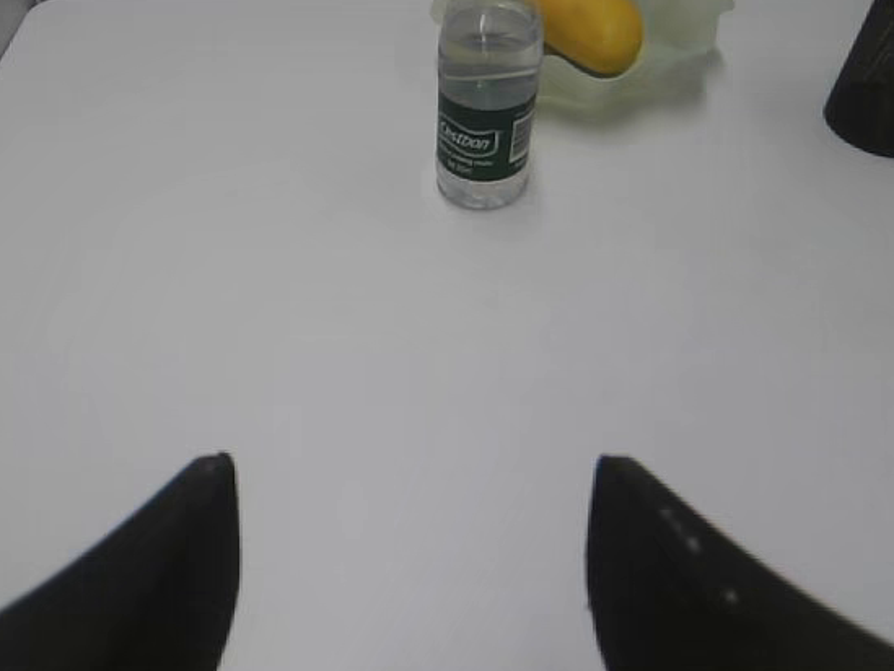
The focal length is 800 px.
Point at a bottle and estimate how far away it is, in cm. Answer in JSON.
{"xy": [489, 49], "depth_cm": 43.6}
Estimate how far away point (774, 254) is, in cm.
48.0
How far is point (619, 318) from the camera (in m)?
0.449
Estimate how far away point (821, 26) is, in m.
0.647
